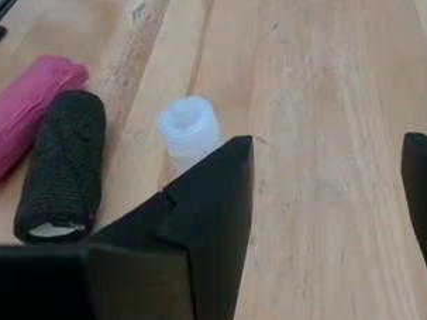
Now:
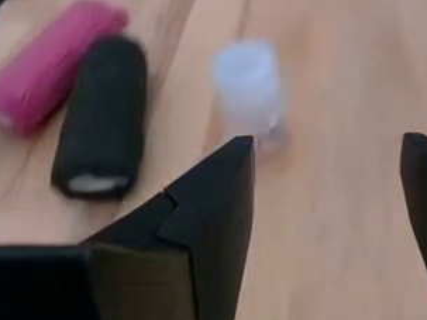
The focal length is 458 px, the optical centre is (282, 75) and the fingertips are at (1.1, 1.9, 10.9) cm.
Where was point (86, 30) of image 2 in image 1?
[49, 85]
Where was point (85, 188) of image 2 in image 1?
[46, 234]
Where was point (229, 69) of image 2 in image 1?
[176, 120]
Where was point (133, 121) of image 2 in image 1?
[92, 170]
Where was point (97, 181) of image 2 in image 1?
[58, 227]
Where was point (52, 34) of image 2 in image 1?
[17, 89]
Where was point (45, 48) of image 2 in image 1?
[10, 103]
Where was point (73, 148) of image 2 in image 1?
[36, 197]
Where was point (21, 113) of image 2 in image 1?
out of view
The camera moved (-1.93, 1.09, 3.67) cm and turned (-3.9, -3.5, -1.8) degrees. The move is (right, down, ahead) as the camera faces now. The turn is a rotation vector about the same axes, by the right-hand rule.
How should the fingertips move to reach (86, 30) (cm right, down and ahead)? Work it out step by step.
In image 1: (49, 85)
Lens distortion: small, but the parallax is too slight for a reliable depth
Depth by eye ≈ 30.7 cm
Right of the camera = (x - centre x) · depth / focal length = (86 - 282) · 30.7 / 458 = -13.1 cm
Down from the camera = (y - centre y) · depth / focal length = (30 - 75) · 30.7 / 458 = -3.0 cm
Offset = (right, down, depth) - fingertips = (-13.1, -3.0, 30.7) - (1.1, 1.9, 10.9) = (-14.2, -4.9, 19.8) cm
If I closed now, would that point be between the fingertips? no
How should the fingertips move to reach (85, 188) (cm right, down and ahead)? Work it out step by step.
In image 1: (46, 234)
Lens distortion: small
With the camera's turn undone = (46, 234) rotated by (3.9, 3.5, 1.8) degrees = (81, 189)
Parallax in x = 81 - 85 = -4 px, too small to triangulate
Depth by eye ≈ 23.5 cm
Right of the camera = (x - centre x) · depth / focal length = (85 - 282) · 23.5 / 458 = -10.1 cm
Down from the camera = (y - centre y) · depth / focal length = (188 - 75) · 23.5 / 458 = 5.8 cm
Offset = (right, down, depth) - fingertips = (-10.1, 5.8, 23.5) - (1.1, 1.9, 10.9) = (-11.2, 3.9, 12.6) cm
If I closed now, would that point be between the fingertips? no
